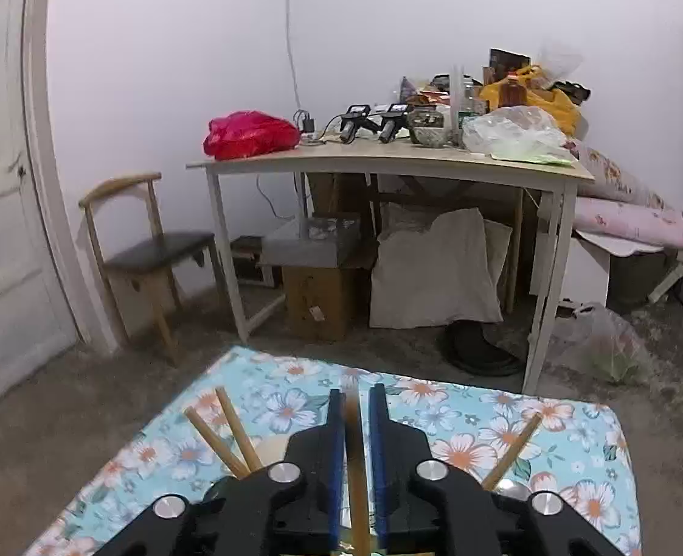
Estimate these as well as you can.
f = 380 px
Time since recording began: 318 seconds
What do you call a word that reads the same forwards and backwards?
A word that reads the same in both directions is called a palindrome.
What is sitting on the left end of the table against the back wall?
A bright pinkish-red plastic bag.
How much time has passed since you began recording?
It has been 318 seconds since recording began.
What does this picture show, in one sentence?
It shows a gripper working over a flower-patterned cloth in a room with a cluttered table and a chair by the wall.
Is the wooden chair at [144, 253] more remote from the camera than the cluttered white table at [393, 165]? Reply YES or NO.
YES.
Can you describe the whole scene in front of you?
I'm looking over a surface covered with a light blue floral cloth, with my dark gripper fingers and several wooden sticks in the foreground. Behind it, a long table against a white wall is crowded with bags, bottles and other items, with boxes and a pale sack underneath. A wooden chair with a dark seat stands to the left near a white door.
